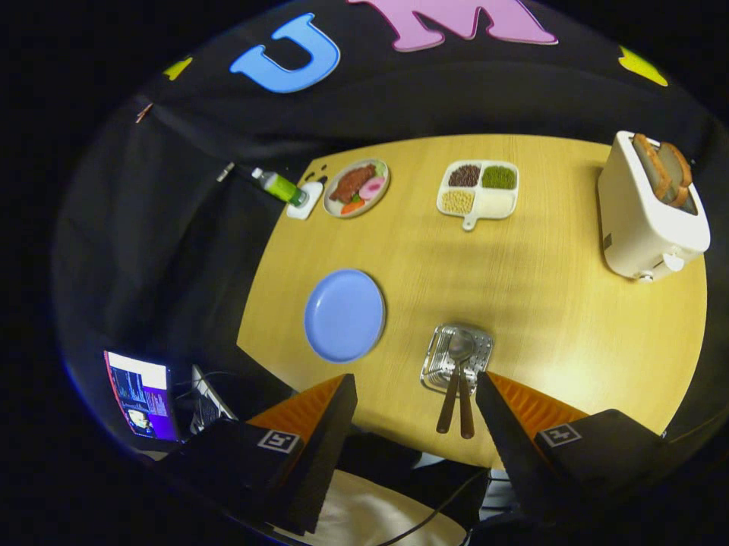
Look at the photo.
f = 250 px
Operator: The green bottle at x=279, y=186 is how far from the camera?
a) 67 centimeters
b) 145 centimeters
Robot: a
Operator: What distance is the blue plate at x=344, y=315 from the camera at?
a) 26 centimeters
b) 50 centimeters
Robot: b
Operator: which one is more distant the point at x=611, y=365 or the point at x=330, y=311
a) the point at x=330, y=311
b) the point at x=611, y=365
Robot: a
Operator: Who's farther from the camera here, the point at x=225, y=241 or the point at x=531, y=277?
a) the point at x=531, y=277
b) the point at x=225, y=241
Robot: b
